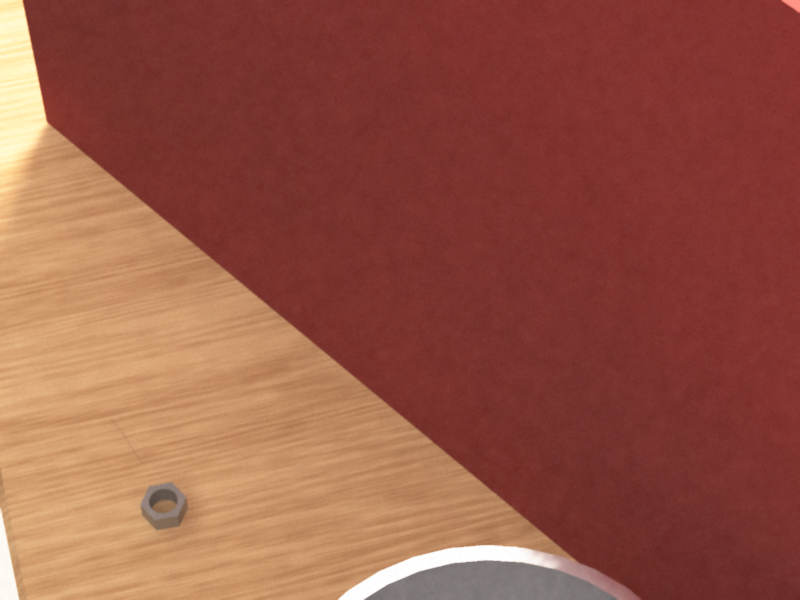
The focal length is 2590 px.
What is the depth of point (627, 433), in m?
0.55
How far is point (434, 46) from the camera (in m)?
0.51
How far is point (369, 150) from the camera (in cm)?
55.9
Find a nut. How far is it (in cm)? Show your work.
Location: (160, 495)
Edges: (141, 510), (186, 502)
Size in pixels = √((186 − 141)² + (510 − 502)²) = 46 px
True size ≈ 1.1 cm
Depth = focal length × true size ÷ size in pixels = 2590 × 1.1 ÷ 46 = 61.9 cm
